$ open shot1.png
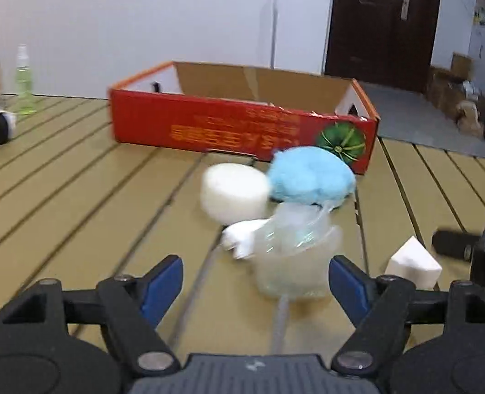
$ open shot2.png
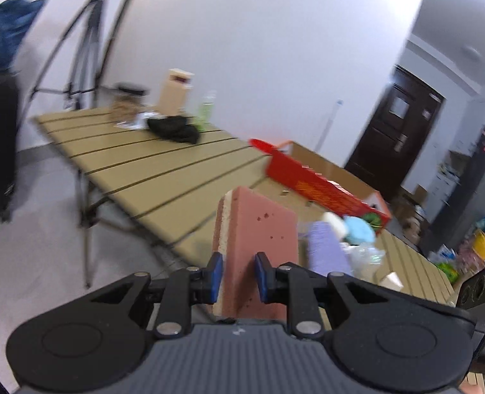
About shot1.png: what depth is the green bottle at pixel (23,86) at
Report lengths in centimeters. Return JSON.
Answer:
{"estimate_cm": 49.9}
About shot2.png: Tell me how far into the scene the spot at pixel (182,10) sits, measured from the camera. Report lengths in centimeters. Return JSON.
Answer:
{"estimate_cm": 176.1}
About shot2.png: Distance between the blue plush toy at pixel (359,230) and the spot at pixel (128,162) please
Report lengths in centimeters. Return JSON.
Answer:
{"estimate_cm": 46.0}
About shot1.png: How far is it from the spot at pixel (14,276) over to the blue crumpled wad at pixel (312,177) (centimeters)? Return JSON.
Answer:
{"estimate_cm": 26.9}
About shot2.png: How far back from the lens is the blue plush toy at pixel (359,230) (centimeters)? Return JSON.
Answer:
{"estimate_cm": 44.8}
